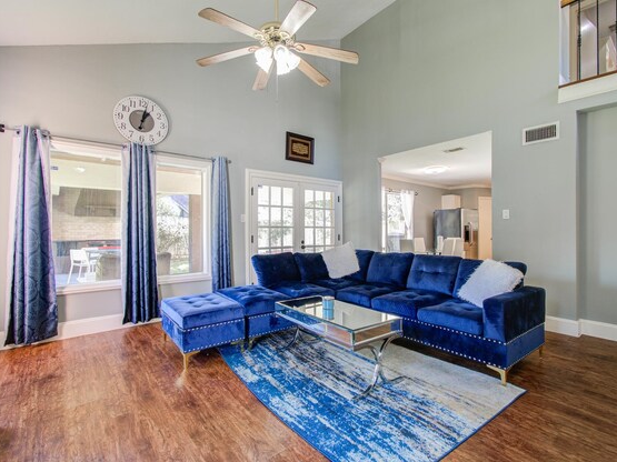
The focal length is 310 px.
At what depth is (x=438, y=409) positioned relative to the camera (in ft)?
6.40

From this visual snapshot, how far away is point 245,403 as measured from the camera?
2.09 metres

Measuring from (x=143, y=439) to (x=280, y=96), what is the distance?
15.7 ft

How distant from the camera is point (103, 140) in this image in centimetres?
362

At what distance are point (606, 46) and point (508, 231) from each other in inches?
137

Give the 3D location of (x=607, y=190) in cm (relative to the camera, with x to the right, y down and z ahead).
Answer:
(323, -44, 327)

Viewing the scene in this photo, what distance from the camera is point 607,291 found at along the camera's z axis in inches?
129

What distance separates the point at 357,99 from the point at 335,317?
4489mm

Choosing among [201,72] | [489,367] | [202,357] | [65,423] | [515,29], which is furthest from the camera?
[201,72]

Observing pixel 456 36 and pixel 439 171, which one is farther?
pixel 439 171

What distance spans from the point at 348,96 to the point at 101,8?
398cm

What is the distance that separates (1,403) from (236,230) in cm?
294

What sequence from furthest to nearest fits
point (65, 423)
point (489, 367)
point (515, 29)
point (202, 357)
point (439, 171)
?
point (439, 171) > point (515, 29) > point (202, 357) > point (489, 367) > point (65, 423)

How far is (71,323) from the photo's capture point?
348cm

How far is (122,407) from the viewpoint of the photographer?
6.88 ft

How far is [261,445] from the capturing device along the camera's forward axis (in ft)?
5.52

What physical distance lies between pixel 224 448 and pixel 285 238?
3.68 meters

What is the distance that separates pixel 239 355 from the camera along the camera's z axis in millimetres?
2845

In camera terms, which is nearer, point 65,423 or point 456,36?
point 65,423

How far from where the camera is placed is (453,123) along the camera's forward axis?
14.0ft

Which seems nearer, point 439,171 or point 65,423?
point 65,423

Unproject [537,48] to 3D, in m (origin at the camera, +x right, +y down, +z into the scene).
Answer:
(2.60, -2.08, 3.46)

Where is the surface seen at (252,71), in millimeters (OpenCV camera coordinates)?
(-843, -2443, 4791)
